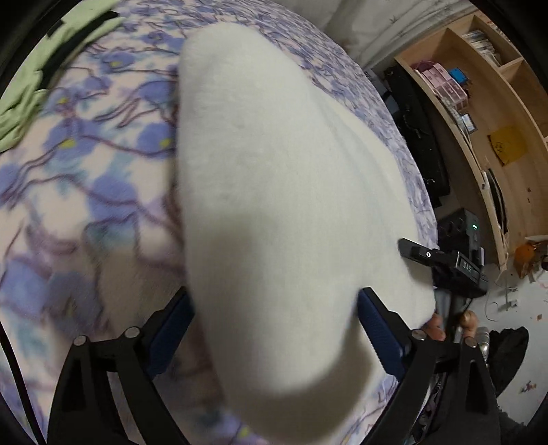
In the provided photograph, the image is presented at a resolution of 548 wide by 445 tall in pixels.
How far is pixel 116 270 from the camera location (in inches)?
3.81

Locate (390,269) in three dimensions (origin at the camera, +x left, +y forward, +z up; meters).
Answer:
(-0.104, 0.163, -0.033)

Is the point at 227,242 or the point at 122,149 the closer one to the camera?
the point at 227,242

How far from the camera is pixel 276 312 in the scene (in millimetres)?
85

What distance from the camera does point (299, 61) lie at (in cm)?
33.0

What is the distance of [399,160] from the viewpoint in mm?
472

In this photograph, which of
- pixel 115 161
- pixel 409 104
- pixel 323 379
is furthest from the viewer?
pixel 409 104

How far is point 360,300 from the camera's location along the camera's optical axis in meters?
0.109

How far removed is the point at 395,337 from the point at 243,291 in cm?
6.8

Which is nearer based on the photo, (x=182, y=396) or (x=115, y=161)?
(x=182, y=396)

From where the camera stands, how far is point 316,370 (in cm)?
8.7

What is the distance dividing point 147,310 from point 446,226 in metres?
0.378

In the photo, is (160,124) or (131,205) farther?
(160,124)

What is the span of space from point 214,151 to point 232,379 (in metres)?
0.116

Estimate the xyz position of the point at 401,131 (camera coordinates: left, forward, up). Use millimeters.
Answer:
(-664, 853, 524)

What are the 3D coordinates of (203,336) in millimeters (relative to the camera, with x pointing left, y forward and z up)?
(42, 113, -64)

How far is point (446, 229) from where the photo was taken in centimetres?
24.6

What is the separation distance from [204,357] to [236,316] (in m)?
0.052

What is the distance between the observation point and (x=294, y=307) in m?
0.087

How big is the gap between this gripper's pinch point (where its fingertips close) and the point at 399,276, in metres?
0.131

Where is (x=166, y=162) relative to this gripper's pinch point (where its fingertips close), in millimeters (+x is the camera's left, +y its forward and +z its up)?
(78, 4, 86)

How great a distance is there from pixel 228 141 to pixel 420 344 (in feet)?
0.413

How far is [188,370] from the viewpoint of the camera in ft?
0.328

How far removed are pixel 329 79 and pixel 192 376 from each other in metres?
0.556

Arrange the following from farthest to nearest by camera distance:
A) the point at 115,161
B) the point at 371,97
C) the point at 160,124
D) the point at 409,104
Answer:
1. the point at 409,104
2. the point at 371,97
3. the point at 160,124
4. the point at 115,161

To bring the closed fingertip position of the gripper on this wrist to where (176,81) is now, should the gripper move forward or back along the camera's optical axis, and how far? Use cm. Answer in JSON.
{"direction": "forward", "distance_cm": 2.6}

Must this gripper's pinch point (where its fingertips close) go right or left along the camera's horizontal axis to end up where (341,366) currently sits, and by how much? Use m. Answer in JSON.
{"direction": "right", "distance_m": 0.038}
